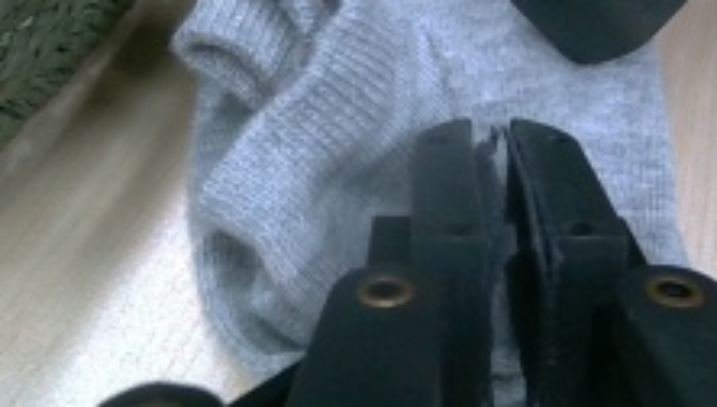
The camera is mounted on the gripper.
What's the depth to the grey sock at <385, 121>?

3.5 inches

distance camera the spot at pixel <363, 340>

2.5 inches

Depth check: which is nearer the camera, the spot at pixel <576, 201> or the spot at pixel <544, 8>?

the spot at pixel <576, 201>

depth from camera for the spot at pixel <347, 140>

3.4 inches

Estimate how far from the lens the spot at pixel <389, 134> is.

3.5 inches

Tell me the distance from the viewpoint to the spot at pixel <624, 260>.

2.8 inches

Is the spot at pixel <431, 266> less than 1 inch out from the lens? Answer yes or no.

no

